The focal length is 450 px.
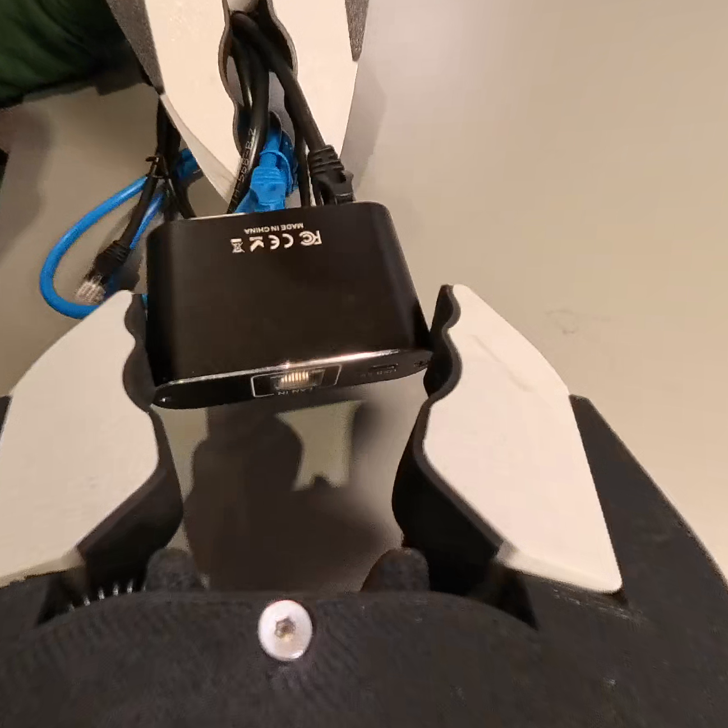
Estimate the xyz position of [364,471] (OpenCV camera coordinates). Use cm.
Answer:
(-0.2, 3.9, 17.8)

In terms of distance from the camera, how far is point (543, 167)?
8.07 inches

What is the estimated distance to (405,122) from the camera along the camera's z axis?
227mm

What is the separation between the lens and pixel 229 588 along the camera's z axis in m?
0.173

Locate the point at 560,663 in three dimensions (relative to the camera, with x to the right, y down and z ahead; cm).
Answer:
(2.0, 3.1, 5.5)

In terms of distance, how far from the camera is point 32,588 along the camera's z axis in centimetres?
5.5

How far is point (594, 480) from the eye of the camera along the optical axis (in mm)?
79

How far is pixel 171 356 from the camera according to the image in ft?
0.350

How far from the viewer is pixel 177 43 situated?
139mm

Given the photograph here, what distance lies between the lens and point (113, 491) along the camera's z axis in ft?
0.218

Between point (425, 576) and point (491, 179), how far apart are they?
189mm

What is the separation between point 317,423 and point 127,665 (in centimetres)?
14.0

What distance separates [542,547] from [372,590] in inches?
0.97

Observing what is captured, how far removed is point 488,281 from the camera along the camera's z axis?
0.193 m

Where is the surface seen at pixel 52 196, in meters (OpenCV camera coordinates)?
(-0.209, -0.113, 0.264)
